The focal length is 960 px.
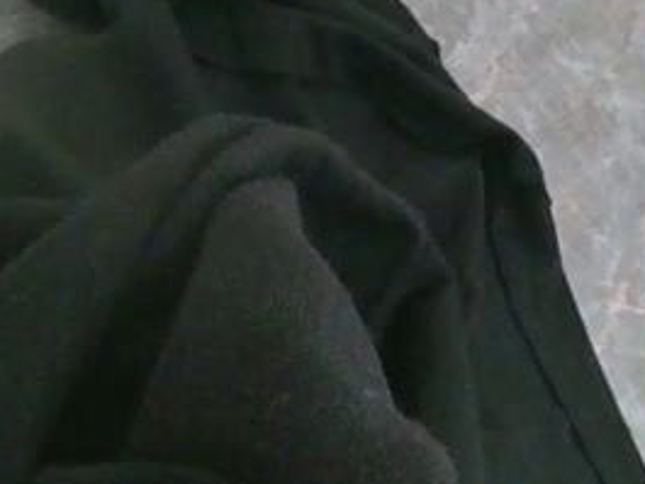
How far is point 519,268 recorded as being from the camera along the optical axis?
1.426 feet

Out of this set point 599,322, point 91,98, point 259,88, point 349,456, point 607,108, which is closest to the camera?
point 349,456

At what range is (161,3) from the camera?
30.5 centimetres

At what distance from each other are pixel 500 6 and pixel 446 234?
186 mm

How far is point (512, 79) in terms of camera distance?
0.493 metres

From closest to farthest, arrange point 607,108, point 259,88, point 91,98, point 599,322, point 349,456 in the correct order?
point 349,456, point 91,98, point 259,88, point 599,322, point 607,108

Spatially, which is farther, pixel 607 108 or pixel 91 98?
pixel 607 108

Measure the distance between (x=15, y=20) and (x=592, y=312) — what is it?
0.974ft

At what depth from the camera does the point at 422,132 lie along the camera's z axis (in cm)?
39.9

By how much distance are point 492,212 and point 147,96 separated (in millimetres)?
185

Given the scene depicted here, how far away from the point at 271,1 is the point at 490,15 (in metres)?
0.189

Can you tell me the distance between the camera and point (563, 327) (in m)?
0.441

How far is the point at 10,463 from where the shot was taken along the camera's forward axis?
0.329 ft

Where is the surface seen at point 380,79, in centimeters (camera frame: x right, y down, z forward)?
(2.4, -6.5, 38.1)

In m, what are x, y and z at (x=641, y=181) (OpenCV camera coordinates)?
(0.183, -0.035, 0.536)

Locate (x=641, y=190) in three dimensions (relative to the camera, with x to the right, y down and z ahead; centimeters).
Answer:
(18.2, -2.9, 53.3)

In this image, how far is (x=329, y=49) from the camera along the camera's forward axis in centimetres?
36.3

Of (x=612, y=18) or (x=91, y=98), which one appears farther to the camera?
(x=612, y=18)

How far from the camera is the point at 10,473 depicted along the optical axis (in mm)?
100

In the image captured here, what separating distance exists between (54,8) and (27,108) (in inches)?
2.33

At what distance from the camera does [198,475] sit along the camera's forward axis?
88 millimetres

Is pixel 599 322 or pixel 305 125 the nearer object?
pixel 305 125

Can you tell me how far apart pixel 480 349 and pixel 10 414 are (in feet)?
1.060
